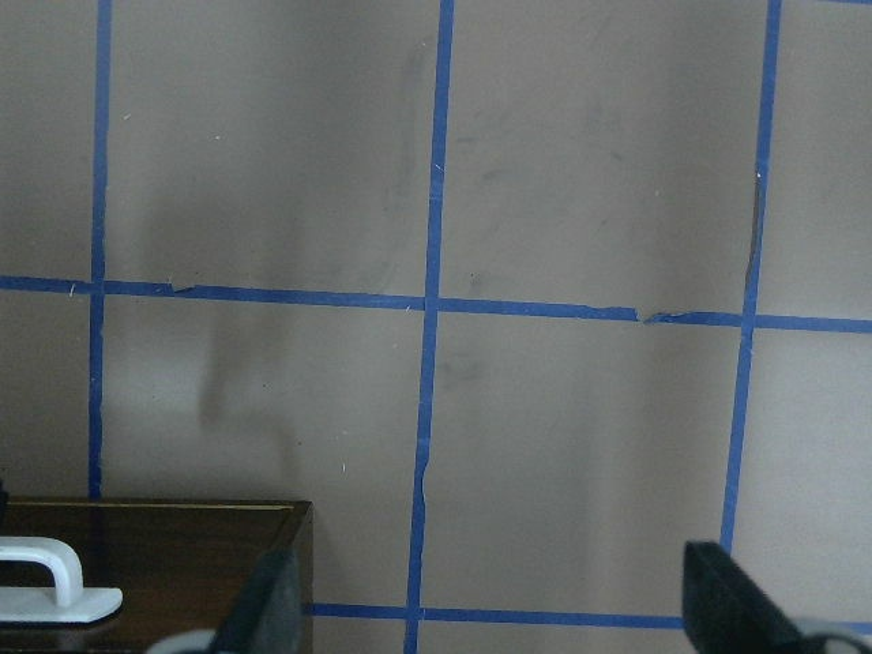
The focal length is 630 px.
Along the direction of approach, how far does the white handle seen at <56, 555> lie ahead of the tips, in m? 0.143 m
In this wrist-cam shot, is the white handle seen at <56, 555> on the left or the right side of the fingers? left
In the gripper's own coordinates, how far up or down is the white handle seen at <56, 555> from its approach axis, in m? down by 0.070 m
